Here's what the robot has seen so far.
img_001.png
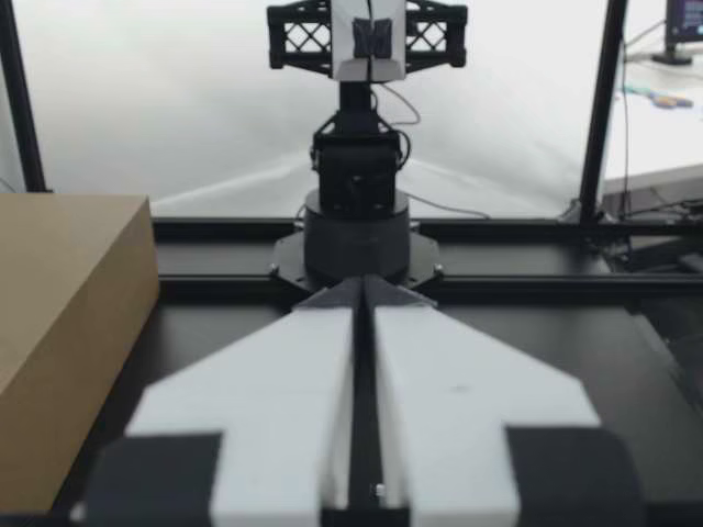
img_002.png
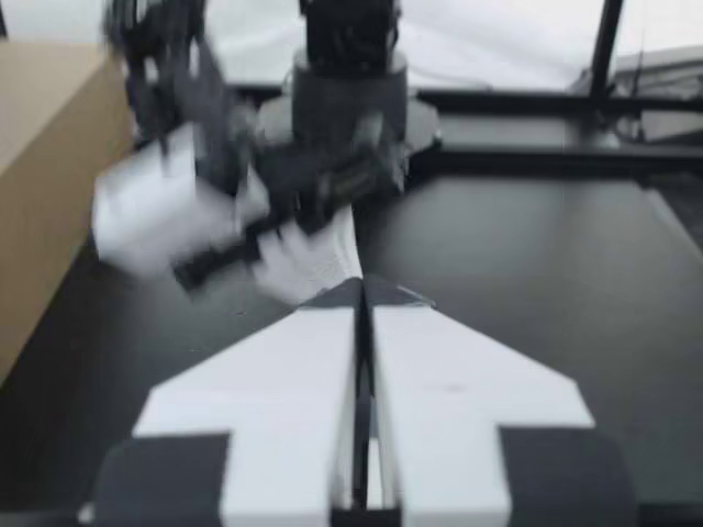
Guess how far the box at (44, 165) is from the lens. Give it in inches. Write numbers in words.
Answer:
Twenty inches.
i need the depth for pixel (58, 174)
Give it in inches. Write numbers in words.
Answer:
Twenty-one inches.
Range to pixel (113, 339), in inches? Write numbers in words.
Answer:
Twenty inches.
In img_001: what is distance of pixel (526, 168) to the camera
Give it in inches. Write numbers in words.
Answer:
Thirty-nine inches.
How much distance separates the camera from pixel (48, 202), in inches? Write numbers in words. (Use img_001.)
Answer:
Twenty-eight inches.
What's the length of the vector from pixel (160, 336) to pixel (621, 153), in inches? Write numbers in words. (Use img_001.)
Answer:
Thirty-one inches.
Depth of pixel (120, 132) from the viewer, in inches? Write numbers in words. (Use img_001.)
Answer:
Thirty-six inches.
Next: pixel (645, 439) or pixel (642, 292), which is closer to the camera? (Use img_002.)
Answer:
Pixel (645, 439).
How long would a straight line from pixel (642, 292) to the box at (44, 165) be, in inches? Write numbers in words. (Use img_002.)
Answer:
Nineteen inches.
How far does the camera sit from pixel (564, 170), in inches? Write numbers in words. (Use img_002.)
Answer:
Twenty-nine inches.
